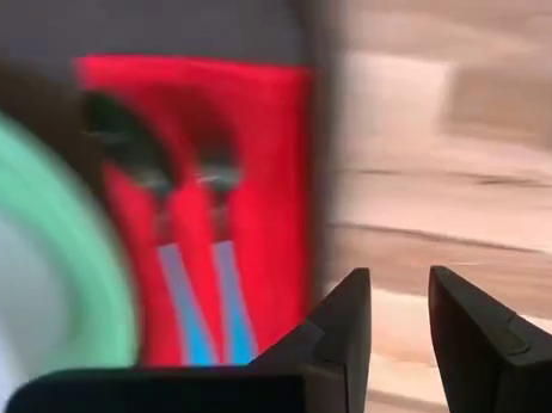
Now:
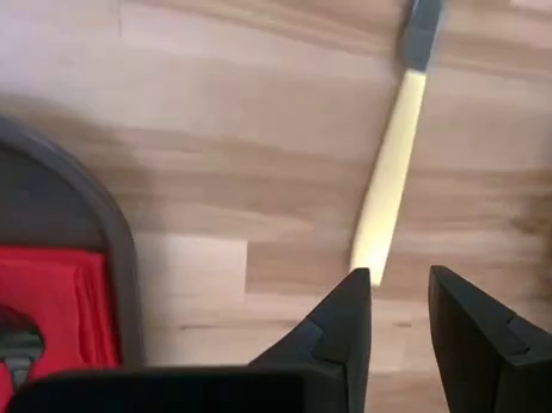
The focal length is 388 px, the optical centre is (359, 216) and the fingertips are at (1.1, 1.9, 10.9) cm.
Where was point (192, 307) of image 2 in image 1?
[380, 147]
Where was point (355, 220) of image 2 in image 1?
out of view
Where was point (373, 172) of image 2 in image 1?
out of view
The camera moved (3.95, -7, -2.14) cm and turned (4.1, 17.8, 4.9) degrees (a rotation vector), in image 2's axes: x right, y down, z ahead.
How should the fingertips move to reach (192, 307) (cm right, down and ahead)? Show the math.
In image 1: (380, 147)
Lens distortion: small
Corrected for the turn = (380, 147) rotated by (-4.1, -17.8, -4.9) degrees = (253, 177)
Parallax in y = 177 - 307 = -130 px
Pixels from centre = 177 - 216 = -39 px
Depth = (focal length * move down - pixels from centre * move ahead) / parallax = (388 * (-7) - (-39) * (-2.14)) / (-130) = (-2716 - 83.46) / (-130) = -2799.46 / (-130) = 21.5 cm
Right of the camera = (x - centre x) * depth / focal length = (192 - 359) * 21.5 / 388 = -9.3 cm
Down from the camera = (y - centre y) * depth / focal length = (307 - 216) * 21.5 / 388 = 5.0 cm
Offset = (right, down, depth) - fingertips = (-9.3, 5.0, 21.5) - (1.1, 1.9, 10.9) = (-10.4, 3.1, 10.6) cm
Would closing now pinch that exact spot? no
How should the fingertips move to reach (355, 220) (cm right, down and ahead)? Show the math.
In image 1: out of view, so can't triangulate
Estimated depth: about 20.9 cm
Right of the camera = (x - centre x) * depth / focal length = (355 - 359) * 20.9 / 388 = -0.2 cm
Down from the camera = (y - centre y) * depth / focal length = (220 - 216) * 20.9 / 388 = 0.2 cm
Offset = (right, down, depth) - fingertips = (-0.2, 0.2, 20.9) - (1.1, 1.9, 10.9) = (-1.3, -1.7, 10.0) cm
Would closing now pinch that exact spot? no
